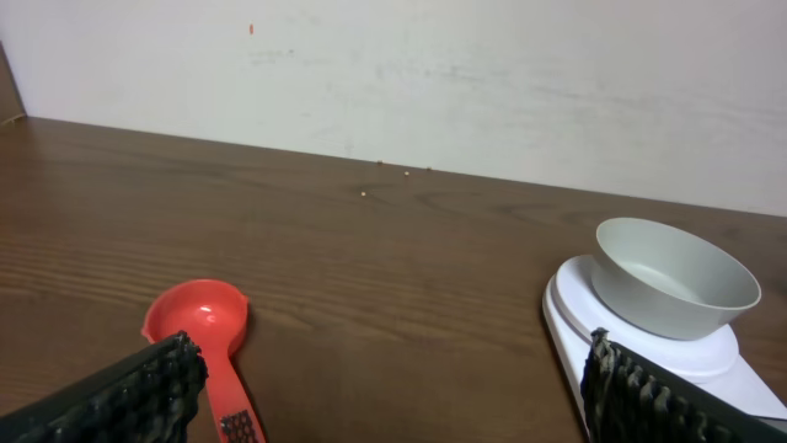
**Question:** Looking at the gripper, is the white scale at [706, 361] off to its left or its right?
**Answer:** Right.

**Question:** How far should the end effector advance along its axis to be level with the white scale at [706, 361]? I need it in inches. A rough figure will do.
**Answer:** 6 in.

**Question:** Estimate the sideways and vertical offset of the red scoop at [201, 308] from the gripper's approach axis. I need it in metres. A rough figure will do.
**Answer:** Left by 0.15 m, down by 0.12 m.

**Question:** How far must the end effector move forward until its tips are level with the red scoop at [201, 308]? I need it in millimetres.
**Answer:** 167 mm.

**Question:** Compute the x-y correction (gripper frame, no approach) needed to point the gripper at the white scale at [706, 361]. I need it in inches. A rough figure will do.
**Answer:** Right by 9 in, down by 6 in.

